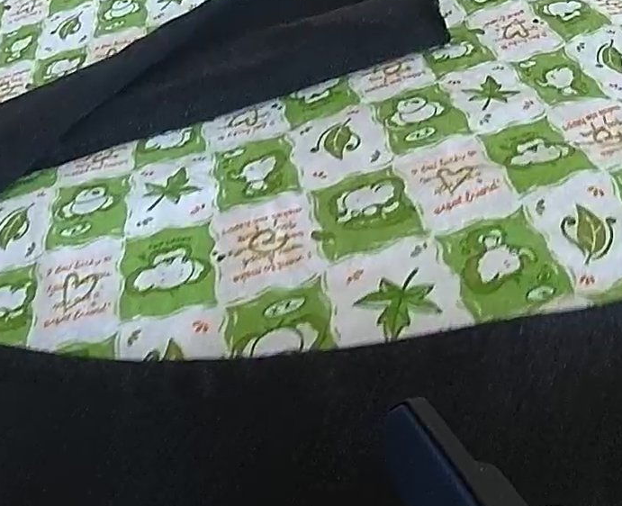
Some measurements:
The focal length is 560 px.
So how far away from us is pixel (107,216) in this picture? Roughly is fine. 24 cm
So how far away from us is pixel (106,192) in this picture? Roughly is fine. 25 cm
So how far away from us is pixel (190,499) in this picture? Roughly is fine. 15 cm
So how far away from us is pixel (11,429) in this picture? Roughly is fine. 17 cm
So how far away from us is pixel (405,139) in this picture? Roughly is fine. 25 cm
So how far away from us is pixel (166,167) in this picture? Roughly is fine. 27 cm
